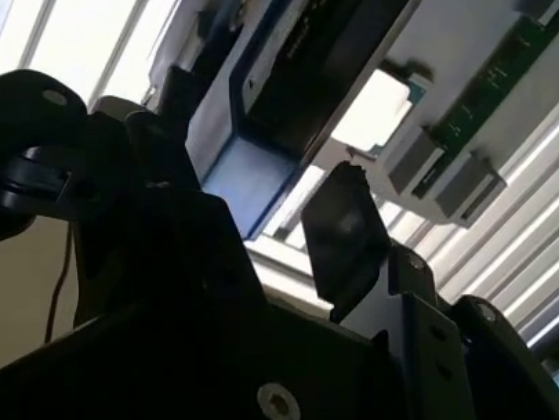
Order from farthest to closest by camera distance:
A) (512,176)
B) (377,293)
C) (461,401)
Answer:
(512,176) > (377,293) > (461,401)

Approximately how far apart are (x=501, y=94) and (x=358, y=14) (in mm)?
179

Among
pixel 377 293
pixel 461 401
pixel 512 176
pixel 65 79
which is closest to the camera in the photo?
pixel 461 401

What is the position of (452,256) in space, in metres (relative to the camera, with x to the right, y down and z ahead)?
(0.113, 0.030, 0.373)

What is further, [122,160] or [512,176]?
[512,176]

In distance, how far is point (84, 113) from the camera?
4.05 inches

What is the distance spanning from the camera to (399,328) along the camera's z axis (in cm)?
9.7

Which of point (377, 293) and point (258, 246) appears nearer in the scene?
point (377, 293)

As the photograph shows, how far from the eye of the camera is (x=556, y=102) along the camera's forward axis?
0.304 meters

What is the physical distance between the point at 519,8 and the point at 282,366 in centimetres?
25.3

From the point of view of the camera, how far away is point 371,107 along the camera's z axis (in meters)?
0.282

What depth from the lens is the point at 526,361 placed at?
0.108 meters

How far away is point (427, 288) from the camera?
0.120 metres

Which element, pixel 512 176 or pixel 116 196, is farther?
pixel 512 176

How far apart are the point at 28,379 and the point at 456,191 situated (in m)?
0.286

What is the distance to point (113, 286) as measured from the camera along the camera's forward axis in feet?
0.315

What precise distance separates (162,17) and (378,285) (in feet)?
0.655

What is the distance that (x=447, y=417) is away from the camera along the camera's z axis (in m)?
0.080

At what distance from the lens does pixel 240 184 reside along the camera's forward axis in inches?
5.54

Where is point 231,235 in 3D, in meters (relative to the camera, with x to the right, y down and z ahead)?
(-0.008, 0.004, 0.094)

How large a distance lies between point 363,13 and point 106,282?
0.257 feet

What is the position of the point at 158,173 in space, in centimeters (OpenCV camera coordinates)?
(-2.4, -0.7, 10.6)

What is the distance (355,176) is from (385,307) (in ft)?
0.164
